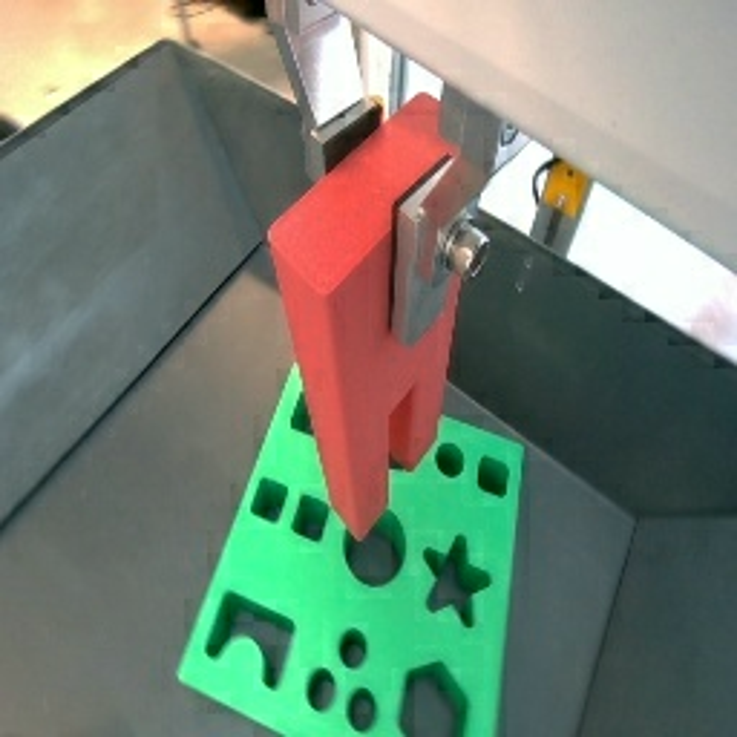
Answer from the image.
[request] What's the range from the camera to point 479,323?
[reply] 453 mm.
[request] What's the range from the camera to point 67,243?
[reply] 462 mm.
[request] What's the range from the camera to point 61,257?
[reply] 459 mm.
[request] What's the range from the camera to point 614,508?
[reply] 443 mm.
